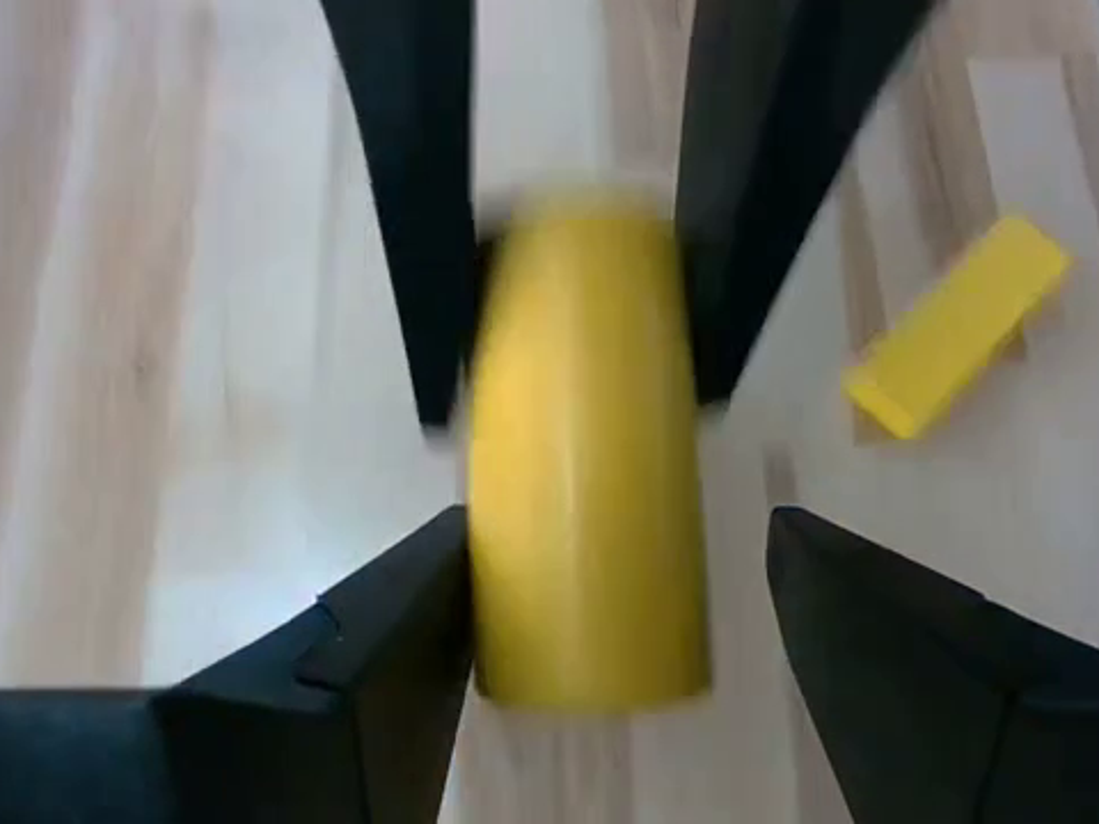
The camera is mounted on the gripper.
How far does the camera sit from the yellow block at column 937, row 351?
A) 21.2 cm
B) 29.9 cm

A

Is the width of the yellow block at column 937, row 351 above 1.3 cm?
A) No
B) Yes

B

